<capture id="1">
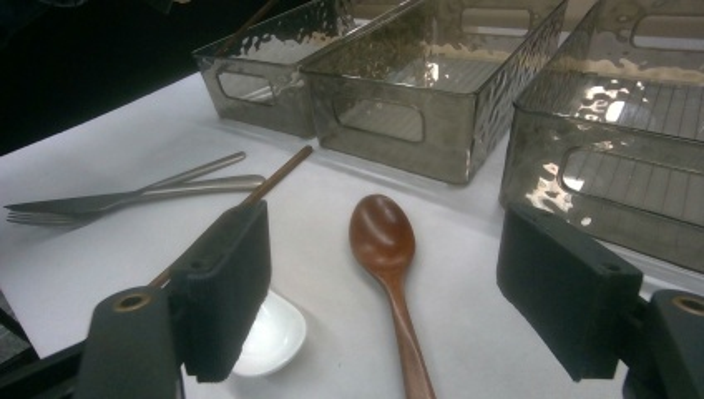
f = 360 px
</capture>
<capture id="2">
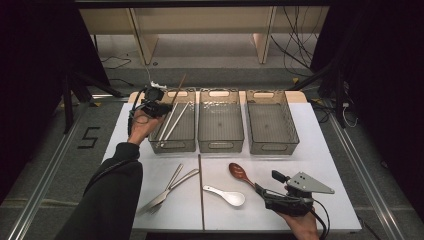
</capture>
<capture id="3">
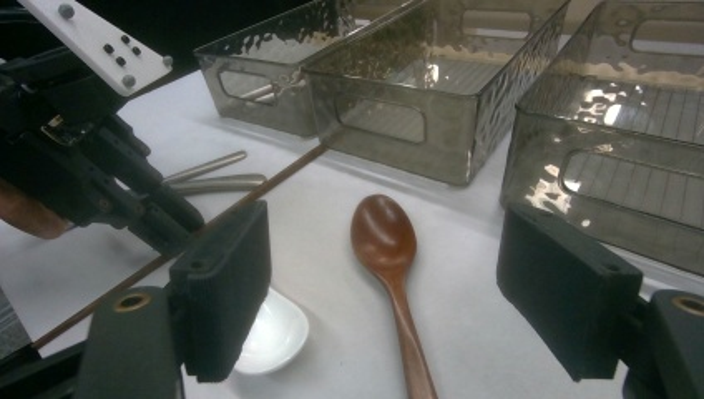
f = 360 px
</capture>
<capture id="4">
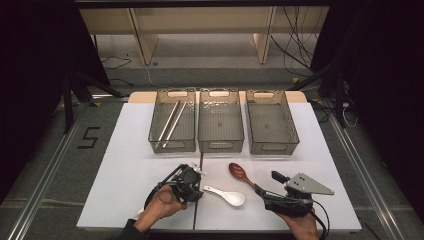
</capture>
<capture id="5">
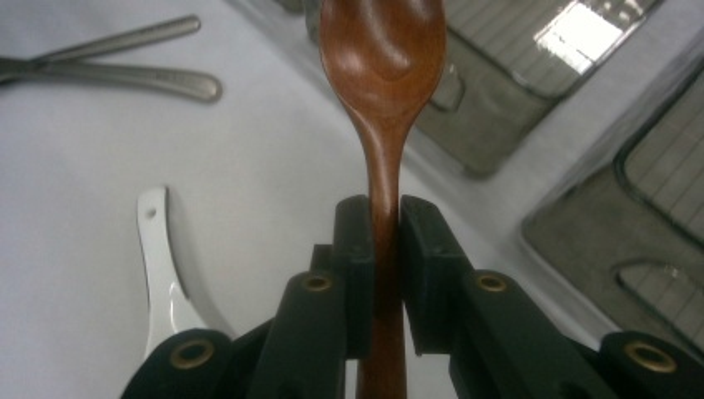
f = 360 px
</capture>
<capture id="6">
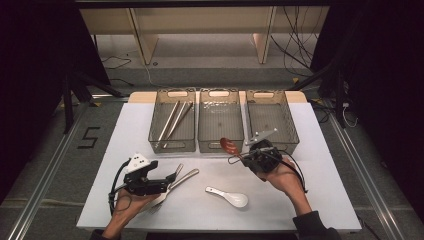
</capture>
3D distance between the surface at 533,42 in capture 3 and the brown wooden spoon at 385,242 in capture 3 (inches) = 8.6
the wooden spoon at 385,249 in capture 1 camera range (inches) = 8.6
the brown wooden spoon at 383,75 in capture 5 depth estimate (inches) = 3.4
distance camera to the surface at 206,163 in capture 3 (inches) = 13.8
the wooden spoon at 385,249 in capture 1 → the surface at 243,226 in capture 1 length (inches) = 5.8
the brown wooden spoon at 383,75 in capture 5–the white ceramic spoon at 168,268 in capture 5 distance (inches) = 5.7
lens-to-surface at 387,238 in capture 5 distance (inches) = 3.4
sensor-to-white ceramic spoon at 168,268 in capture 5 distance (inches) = 6.8
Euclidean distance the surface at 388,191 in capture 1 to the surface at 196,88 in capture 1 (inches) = 14.9
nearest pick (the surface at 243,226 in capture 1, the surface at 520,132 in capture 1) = surface at 243,226 in capture 1
